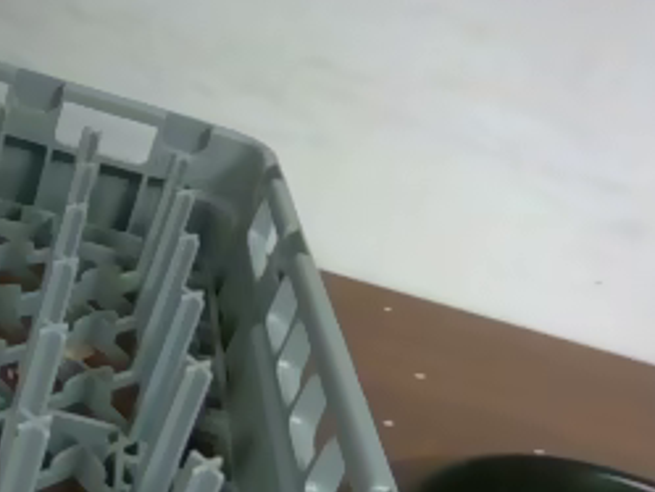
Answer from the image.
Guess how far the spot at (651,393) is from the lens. About 0.699 m.
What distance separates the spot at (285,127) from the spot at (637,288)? About 0.307 m.
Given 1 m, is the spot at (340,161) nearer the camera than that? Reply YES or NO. YES.
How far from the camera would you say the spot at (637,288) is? About 0.725 m.
